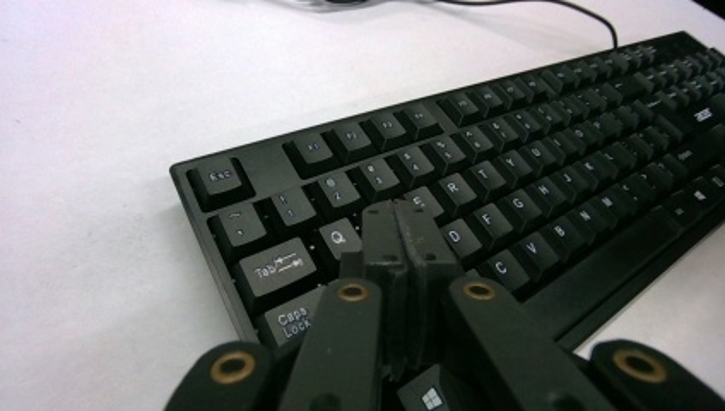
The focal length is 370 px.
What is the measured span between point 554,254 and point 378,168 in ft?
0.26

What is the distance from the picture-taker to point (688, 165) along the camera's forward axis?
0.21m

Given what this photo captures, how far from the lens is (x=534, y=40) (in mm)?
297

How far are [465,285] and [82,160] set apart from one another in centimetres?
16.0

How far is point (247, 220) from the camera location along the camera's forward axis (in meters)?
0.13

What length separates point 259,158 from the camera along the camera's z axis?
14.7 centimetres

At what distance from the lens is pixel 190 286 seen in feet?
0.43

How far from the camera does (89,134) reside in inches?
6.23

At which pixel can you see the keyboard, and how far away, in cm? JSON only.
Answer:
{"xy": [530, 153], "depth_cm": 18.1}

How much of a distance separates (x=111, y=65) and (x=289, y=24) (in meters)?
0.10

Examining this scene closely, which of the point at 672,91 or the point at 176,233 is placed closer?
the point at 176,233

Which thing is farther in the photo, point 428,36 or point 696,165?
point 428,36

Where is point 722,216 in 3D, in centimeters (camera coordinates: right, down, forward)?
(19.1, 0.6, 19.6)

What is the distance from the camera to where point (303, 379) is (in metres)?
0.05

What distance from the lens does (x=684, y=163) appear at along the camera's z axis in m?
0.21

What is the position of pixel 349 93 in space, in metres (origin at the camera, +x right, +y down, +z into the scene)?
(-0.007, -0.064, 0.211)

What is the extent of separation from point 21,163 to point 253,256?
0.346 feet
